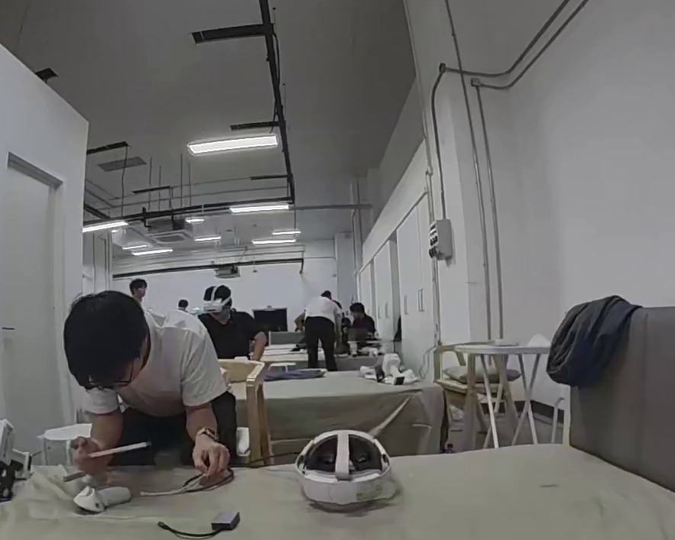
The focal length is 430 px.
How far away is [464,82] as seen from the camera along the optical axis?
13.661 ft

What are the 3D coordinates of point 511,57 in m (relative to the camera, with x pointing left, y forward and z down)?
(-1.696, 3.892, -2.188)

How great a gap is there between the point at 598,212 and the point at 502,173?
1.293 m

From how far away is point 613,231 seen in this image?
2.662 meters

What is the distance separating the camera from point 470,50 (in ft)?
13.718

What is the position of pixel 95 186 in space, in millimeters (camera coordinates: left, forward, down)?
(4948, 8245, -1988)

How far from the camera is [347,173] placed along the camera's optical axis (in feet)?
27.240

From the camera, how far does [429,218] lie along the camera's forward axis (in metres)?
4.937

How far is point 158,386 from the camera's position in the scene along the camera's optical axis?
3.569 feet

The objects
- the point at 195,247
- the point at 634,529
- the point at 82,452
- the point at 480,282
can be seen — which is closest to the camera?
the point at 634,529

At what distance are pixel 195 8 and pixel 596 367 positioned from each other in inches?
239.48

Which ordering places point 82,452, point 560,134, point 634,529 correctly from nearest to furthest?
1. point 634,529
2. point 82,452
3. point 560,134

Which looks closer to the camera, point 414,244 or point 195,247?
point 414,244

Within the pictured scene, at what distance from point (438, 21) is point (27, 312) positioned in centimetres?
476.6

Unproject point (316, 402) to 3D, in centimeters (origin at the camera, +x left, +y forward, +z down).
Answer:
(10.0, 206.2, 64.6)

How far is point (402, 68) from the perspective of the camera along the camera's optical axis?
6.537 meters

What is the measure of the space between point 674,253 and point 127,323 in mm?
2679

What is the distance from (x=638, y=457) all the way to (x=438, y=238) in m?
3.643

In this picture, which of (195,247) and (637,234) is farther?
(195,247)

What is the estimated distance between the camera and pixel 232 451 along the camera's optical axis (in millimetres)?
1177

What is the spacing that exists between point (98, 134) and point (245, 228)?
335.9 cm

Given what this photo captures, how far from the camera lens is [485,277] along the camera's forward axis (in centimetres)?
388.7

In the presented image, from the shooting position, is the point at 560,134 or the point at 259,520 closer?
the point at 259,520
